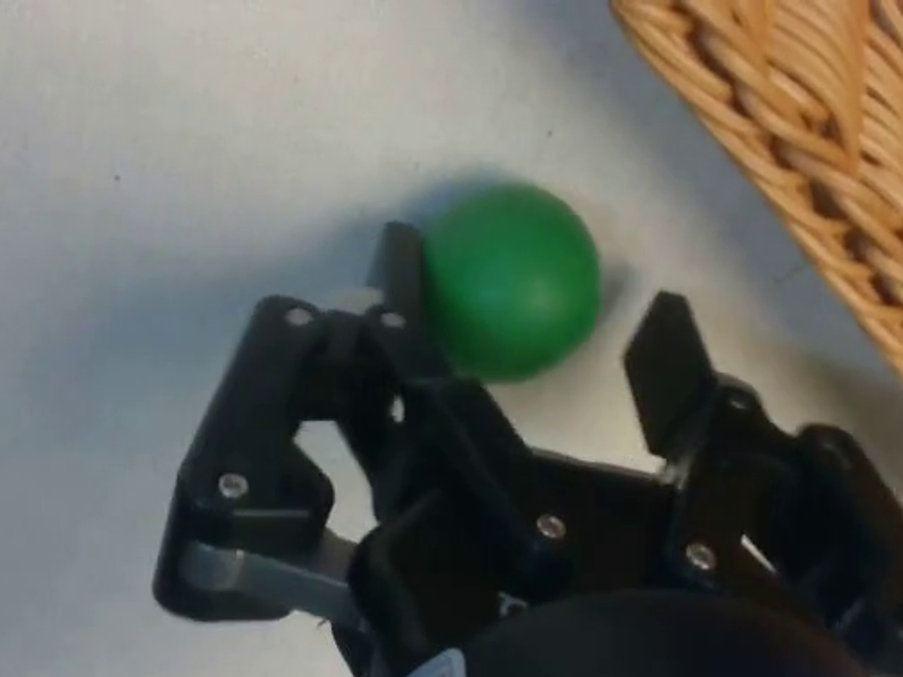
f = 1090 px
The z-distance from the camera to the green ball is 0.221 meters.
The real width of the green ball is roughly 0.036 meters.
